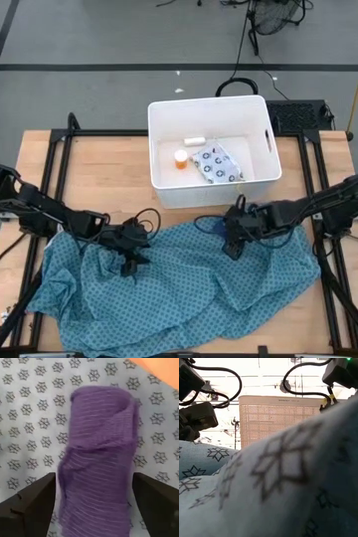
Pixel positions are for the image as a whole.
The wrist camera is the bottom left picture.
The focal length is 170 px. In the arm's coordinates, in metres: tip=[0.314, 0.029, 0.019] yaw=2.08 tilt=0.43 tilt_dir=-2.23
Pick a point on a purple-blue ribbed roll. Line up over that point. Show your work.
Purple-blue ribbed roll: at (98, 460)
Going straight down, the gripper lands at: (94, 479)
Error right in the picture: about 0.003 m
Error up in the picture: about 0.012 m
Picture right, in the arm's axes = (cos(yaw), sin(yaw)) = (cos(2.08), sin(2.08)) = (-0.487, 0.873)
Picture up, in the arm's axes = (-sin(yaw), cos(yaw)) = (-0.873, -0.487)
Move = error right * picture right + error up * picture up = 0.003 * (-0.487, 0.873) + 0.012 * (-0.873, -0.487) = (-0.012, -0.003) m
New position = tip + move = (0.314, 0.029) + (-0.012, -0.003) = (0.302, 0.026) m
Length of the move = sqrt((-0.012)^2 + (-0.003)^2) = 0.012 m
Lined up already (within 0.02 m)? 0.012 < 0.02, so yes
